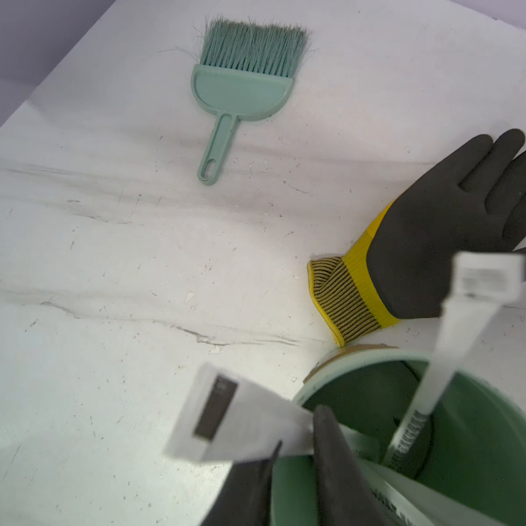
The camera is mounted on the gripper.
Q1. Which direction, left or right in the image, do you nudge the leaning straw near (461, 313) to move it nearer the pinched straw near (239, 426)?
A1. left

Q2. Rebuilding this photo as paper cutout layers, should the green hand brush near (243, 87) be placed behind the leaning straw near (461, 313)?
A2. yes

Q3. If the leaning straw near (461, 313) tows the pinched straw near (239, 426) behind it, which way is the pair heading in the image, right or left?
A3. right

